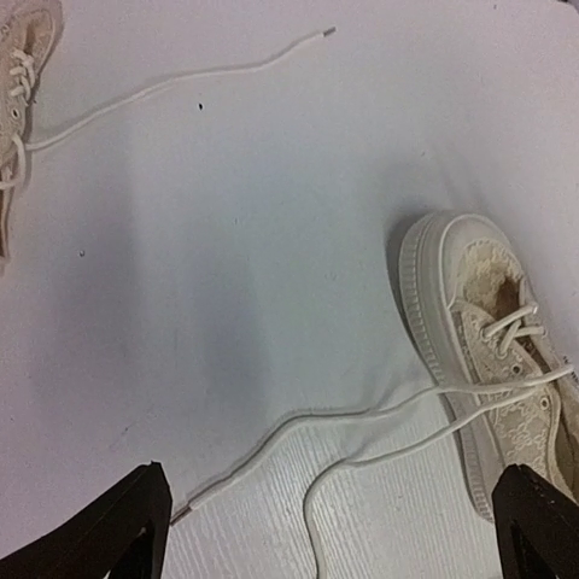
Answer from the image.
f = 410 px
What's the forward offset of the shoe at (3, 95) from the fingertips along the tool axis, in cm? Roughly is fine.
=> 16 cm
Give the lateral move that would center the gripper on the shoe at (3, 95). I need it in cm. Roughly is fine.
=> 22 cm to the left
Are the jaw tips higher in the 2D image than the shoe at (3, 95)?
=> no
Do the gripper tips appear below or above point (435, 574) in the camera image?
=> above
